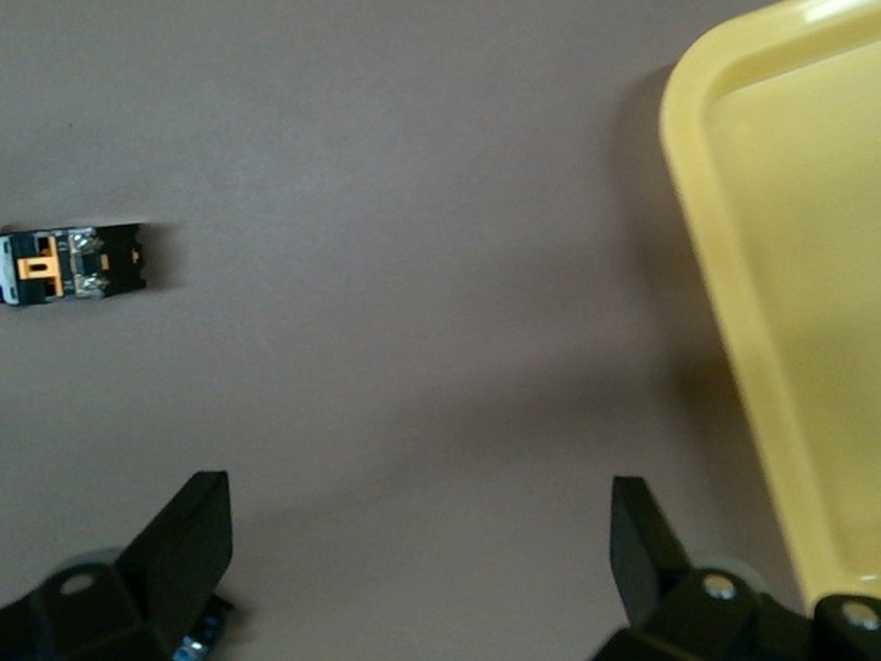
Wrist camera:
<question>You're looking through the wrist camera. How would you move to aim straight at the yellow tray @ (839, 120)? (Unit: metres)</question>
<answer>right 0.160; up 0.102</answer>
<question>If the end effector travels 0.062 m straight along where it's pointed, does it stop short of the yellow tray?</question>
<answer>yes</answer>
